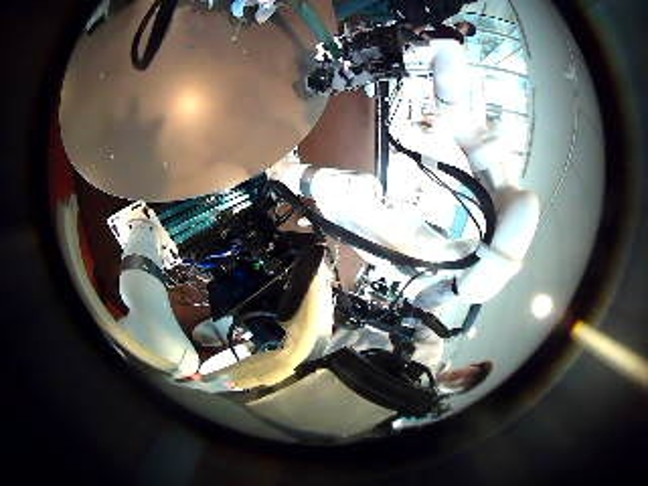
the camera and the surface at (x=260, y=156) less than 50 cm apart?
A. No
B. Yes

B.

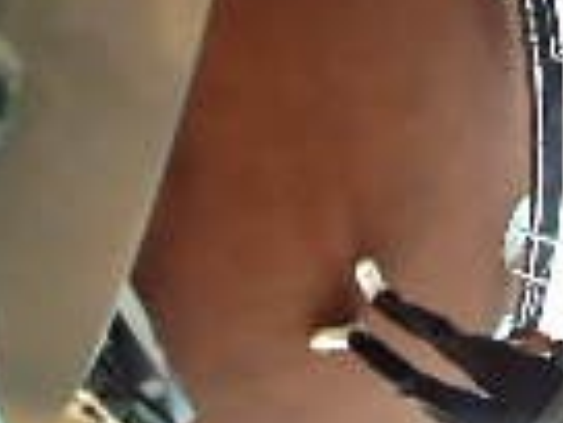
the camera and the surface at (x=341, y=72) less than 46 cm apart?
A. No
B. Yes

A.

